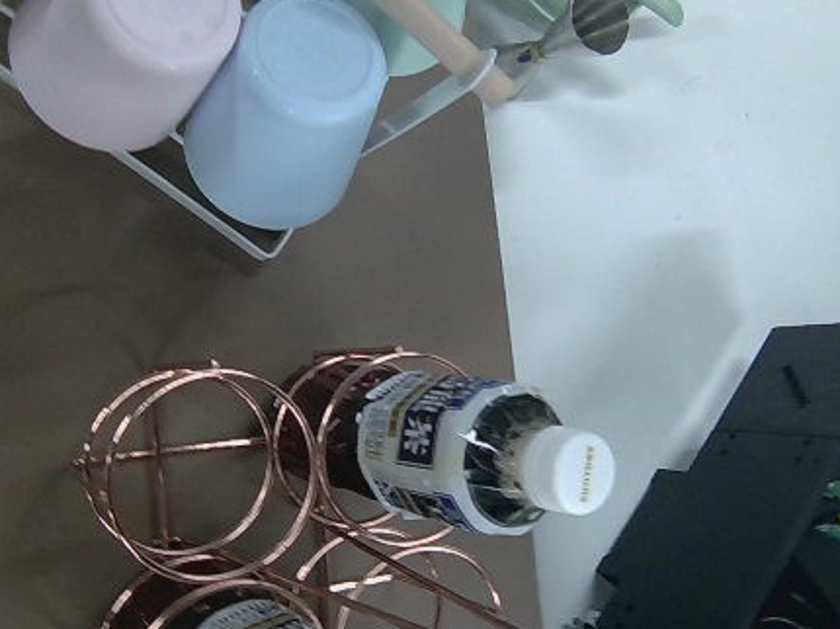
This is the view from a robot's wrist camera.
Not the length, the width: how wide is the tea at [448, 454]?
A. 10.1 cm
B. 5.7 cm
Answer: B
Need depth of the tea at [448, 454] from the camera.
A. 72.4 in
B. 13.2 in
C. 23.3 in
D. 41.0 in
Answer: B
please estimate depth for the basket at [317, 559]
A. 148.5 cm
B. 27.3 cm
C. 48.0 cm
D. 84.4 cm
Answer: C
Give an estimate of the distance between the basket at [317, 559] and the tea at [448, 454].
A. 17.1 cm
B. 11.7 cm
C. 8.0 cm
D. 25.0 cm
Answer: A
